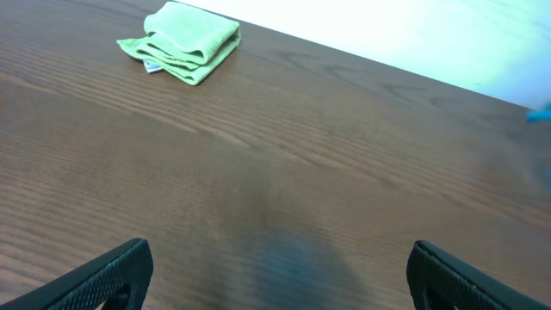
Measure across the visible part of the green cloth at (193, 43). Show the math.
Actual size ≈ 12.5 cm
Opposite edges: (144, 21), (225, 58)
Size in the image = √((225 - 144)² + (58 - 21)²) = 89 px
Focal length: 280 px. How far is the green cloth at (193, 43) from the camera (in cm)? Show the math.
Distance = focal length × actual size / size in the image = 280 × 12.5 / 89 = 39.3 cm
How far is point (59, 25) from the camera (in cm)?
39.6
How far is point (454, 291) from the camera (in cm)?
7.1
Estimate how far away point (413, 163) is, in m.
0.370
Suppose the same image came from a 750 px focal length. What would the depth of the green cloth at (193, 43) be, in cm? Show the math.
Distance = focal length × actual size / size in the image = 750 × 12.5 / 89 = 105.3 cm
